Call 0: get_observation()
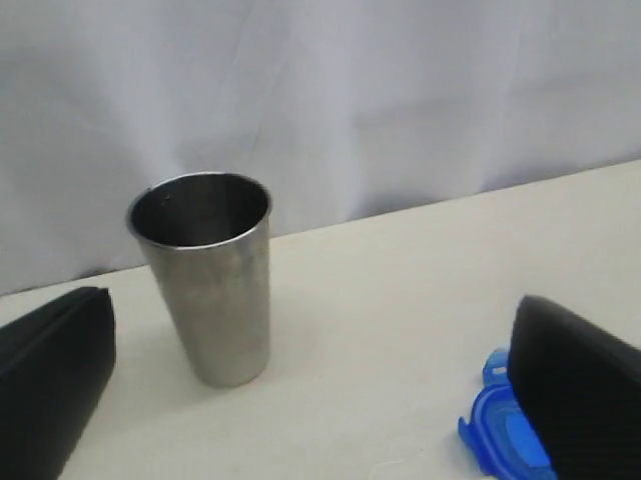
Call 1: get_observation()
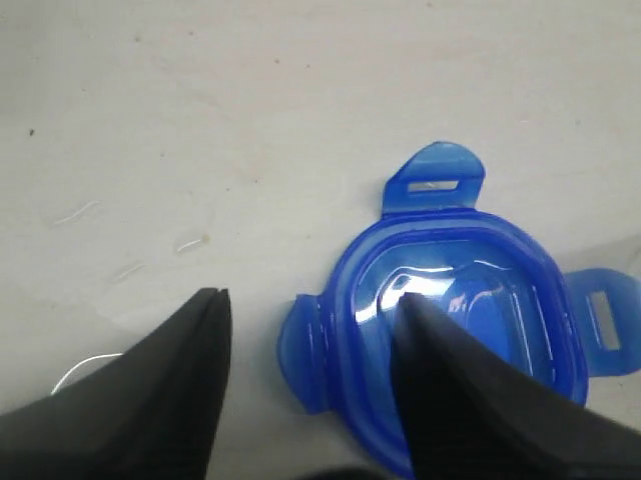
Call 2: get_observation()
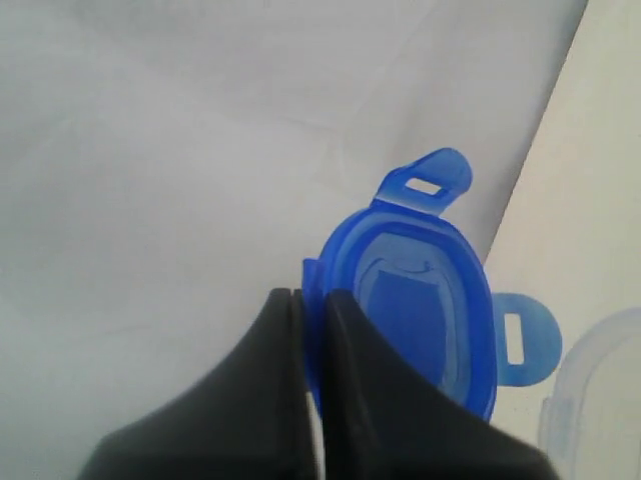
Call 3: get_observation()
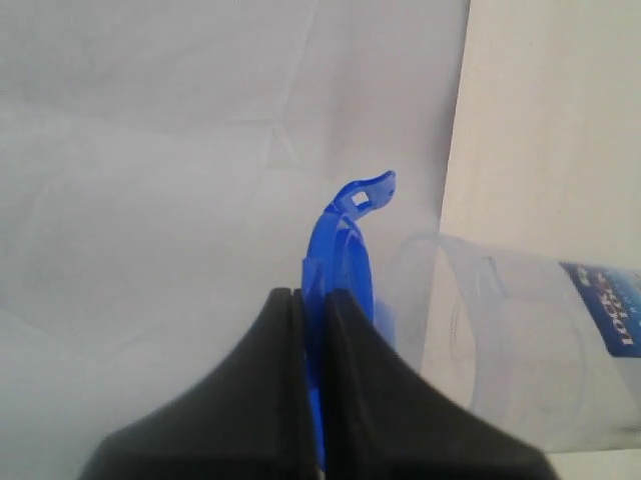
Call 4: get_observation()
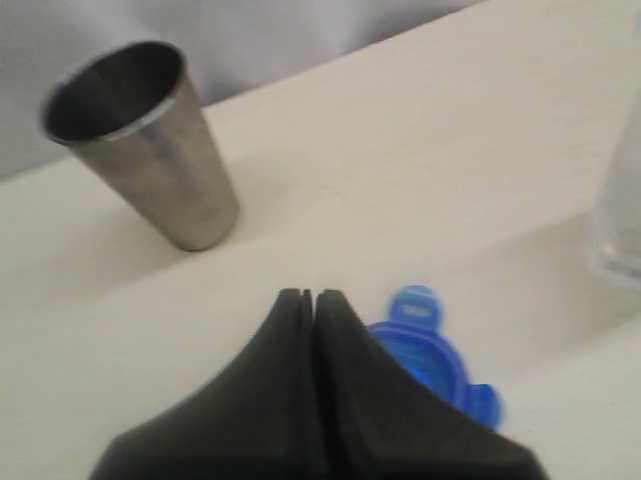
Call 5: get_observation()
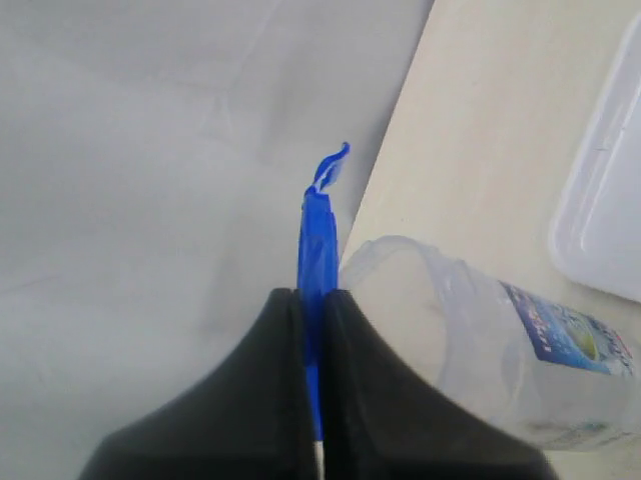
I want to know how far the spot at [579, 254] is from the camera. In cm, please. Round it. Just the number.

30

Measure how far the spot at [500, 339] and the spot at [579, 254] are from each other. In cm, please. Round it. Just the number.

15

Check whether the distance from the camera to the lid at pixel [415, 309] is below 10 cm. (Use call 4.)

no

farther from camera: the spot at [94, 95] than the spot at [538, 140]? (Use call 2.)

no

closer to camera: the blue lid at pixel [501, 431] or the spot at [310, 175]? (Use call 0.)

blue lid at pixel [501, 431]

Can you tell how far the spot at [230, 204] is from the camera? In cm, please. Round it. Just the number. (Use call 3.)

46

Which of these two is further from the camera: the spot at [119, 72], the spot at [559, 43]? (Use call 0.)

spot at [559, 43]

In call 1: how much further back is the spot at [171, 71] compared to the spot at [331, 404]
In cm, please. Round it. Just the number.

3

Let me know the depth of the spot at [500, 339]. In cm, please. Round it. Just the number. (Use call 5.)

18

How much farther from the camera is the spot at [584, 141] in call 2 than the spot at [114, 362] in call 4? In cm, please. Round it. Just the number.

6

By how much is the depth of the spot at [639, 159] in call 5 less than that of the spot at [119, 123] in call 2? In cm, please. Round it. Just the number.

7

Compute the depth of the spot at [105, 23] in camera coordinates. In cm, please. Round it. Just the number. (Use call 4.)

41

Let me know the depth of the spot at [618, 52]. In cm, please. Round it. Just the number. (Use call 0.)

55

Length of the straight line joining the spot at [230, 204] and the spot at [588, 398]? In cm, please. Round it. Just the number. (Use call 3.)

35

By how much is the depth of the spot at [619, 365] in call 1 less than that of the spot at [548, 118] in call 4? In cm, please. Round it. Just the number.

22

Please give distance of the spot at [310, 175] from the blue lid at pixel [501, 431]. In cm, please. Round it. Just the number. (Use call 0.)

29

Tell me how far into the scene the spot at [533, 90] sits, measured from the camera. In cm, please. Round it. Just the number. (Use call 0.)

55

